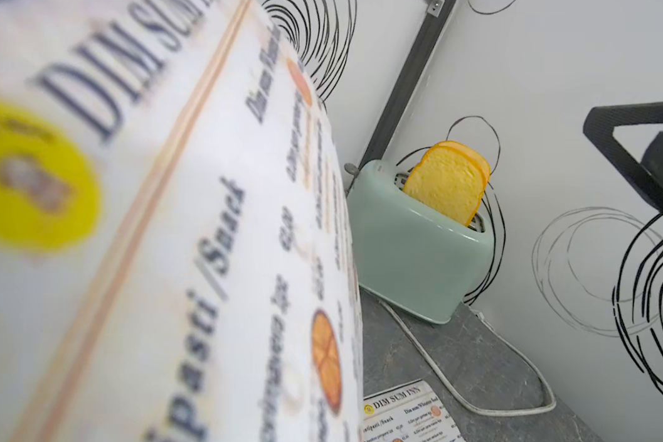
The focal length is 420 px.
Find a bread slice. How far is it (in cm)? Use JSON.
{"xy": [450, 176], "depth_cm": 60.0}
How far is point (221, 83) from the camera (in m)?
0.079
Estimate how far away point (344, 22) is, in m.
0.718
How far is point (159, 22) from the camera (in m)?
0.074
